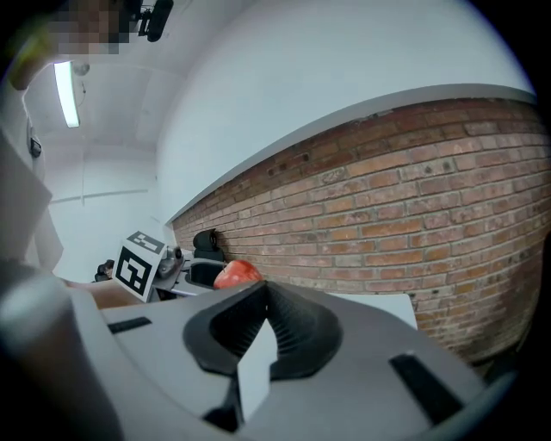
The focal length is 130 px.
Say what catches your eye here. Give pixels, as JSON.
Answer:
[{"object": "apple", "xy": [237, 273]}]

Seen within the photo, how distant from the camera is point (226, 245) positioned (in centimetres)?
94.2

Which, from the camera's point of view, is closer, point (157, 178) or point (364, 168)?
point (364, 168)

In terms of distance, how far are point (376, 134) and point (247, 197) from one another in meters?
0.671

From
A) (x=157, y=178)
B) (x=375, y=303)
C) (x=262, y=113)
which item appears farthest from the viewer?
(x=157, y=178)

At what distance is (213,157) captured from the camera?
65.8cm

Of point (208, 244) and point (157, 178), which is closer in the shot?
point (208, 244)

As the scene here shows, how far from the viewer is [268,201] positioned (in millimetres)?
656

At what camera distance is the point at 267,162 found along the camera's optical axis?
62.0 centimetres

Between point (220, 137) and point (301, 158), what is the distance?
44.7 centimetres

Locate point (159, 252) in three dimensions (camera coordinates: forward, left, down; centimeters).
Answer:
(14.5, 15.9, 4.6)

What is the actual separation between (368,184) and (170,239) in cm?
268.0

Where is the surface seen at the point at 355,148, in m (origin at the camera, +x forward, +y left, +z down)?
(0.390, -0.293, -0.256)

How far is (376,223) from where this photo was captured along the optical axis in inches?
15.28

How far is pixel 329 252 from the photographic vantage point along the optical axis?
1.660ft

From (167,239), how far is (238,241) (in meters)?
1.947

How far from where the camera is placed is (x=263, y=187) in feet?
2.172

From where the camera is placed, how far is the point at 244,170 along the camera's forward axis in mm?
646
